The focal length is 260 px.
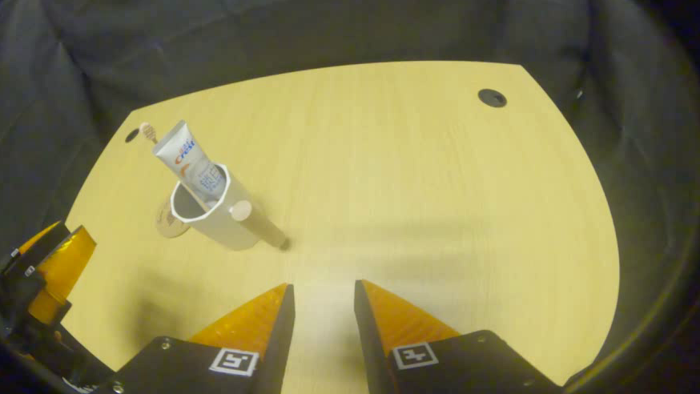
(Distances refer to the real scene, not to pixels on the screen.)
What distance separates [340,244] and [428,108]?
29.2cm

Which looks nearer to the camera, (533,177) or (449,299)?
(449,299)

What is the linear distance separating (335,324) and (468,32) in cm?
67.8

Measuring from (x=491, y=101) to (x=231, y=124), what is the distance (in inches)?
19.27

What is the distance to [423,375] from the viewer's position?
6.1 centimetres

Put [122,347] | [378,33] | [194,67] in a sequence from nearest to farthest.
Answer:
[122,347] → [378,33] → [194,67]

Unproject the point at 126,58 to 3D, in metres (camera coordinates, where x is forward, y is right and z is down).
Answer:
(0.518, -0.723, -0.540)

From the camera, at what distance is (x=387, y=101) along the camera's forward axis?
0.432m

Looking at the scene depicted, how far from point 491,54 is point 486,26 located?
8.7 cm

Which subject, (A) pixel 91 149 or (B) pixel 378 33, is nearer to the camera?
(B) pixel 378 33

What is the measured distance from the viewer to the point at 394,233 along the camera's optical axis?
0.294 m

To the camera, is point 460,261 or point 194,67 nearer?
point 460,261

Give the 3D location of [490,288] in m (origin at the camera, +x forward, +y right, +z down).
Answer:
(0.242, 0.157, 0.110)

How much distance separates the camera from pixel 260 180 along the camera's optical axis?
364 millimetres

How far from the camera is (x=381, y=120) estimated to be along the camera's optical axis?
405mm

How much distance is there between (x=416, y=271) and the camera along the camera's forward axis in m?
0.266

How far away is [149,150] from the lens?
45.4 centimetres

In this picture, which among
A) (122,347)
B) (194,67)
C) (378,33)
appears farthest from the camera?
(194,67)

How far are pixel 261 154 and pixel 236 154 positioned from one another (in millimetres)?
47

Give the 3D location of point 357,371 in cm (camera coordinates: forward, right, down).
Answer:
(21.0, 1.6, 19.7)

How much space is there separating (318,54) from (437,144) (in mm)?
398

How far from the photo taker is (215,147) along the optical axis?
1.383ft

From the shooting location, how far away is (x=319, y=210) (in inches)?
12.75
